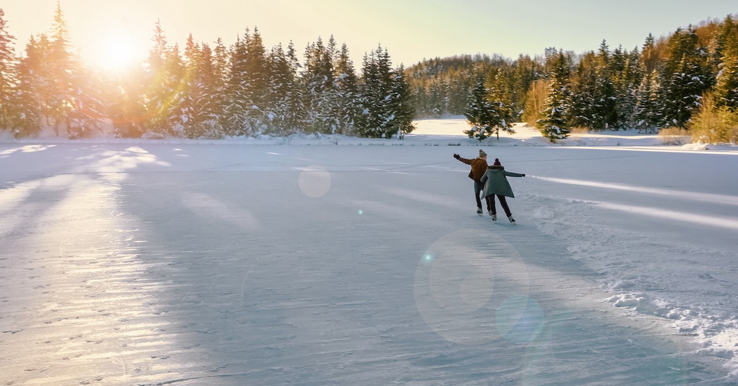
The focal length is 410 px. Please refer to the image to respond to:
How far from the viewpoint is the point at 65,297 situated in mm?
4410

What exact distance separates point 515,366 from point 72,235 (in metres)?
7.31

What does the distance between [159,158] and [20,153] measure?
9481mm

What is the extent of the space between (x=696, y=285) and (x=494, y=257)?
2.32m

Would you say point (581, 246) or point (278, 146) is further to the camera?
point (278, 146)

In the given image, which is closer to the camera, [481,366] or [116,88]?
[481,366]

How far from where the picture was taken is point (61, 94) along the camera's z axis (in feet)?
127

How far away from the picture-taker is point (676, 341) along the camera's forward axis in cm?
352

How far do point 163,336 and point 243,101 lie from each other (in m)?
45.3

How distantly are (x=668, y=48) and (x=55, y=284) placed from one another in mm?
98536

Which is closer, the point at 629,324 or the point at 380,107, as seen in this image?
the point at 629,324

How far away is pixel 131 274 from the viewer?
512 cm

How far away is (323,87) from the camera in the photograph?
5244 centimetres

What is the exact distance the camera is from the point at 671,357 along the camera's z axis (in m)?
3.28

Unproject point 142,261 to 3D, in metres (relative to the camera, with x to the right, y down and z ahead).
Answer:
(-3.15, 0.95, 5.65)

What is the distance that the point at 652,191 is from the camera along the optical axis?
11547mm

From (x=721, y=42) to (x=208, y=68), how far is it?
74.7 m

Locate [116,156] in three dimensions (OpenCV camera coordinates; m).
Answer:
(-15.02, -2.20, 24.16)

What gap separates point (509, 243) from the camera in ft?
21.9

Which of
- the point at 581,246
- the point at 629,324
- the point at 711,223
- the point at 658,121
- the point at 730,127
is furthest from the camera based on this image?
the point at 658,121

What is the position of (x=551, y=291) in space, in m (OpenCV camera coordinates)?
(2.10, 1.13, 4.68)

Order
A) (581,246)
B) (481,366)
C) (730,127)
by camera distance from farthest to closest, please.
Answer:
(730,127)
(581,246)
(481,366)

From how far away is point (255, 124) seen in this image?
46.4m
